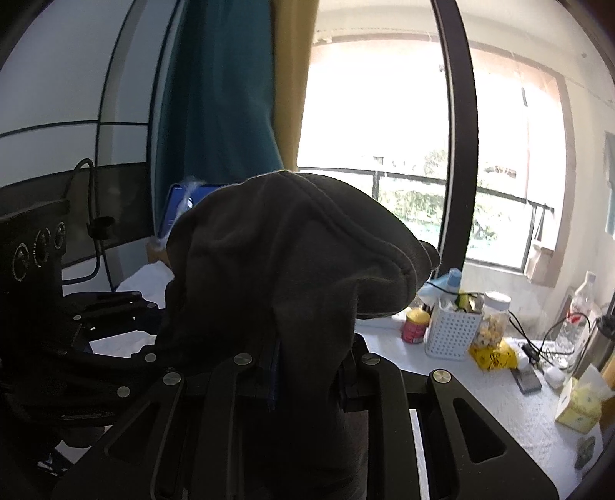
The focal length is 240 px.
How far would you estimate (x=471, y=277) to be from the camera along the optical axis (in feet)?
5.161

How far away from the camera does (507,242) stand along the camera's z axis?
1.521m

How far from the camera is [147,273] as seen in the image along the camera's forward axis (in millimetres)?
492

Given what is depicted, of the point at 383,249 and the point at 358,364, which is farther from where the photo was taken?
the point at 383,249

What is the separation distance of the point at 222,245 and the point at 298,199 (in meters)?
0.044

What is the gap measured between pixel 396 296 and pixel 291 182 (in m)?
0.073

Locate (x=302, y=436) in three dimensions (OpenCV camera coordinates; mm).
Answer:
(-1, 76, 76)

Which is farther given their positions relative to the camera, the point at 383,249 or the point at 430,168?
the point at 430,168

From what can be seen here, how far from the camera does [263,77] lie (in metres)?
0.421

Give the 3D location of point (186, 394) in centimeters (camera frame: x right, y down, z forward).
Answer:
(-3.8, 4.6, 6.0)

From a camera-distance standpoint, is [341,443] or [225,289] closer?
[341,443]

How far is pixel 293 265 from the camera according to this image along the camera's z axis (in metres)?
0.109

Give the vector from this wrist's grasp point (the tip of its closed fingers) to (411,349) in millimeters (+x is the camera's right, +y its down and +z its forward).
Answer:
(226, 172, 310)

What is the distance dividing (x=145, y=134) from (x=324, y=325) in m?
0.781

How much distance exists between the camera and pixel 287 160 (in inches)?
20.58

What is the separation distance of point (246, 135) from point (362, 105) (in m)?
1.597

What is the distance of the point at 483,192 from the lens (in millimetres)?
1502

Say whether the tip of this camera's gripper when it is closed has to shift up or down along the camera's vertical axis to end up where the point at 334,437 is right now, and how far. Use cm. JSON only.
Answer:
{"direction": "down", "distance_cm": 3.9}

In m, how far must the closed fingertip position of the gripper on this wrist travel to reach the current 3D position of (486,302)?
0.428

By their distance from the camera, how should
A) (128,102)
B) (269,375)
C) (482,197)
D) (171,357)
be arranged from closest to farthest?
(269,375), (171,357), (128,102), (482,197)

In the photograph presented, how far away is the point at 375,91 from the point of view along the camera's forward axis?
154.5cm

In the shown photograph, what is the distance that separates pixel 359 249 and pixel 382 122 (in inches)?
77.14

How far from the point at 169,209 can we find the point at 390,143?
5.683 feet

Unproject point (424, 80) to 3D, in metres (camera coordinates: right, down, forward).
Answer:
(0.939, -1.339, 1.330)

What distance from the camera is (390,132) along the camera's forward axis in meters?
1.661

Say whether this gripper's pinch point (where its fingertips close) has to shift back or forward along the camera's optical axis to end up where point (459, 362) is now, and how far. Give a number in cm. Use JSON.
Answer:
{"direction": "forward", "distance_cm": 24.7}

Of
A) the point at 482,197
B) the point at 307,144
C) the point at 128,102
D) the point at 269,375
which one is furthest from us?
the point at 307,144
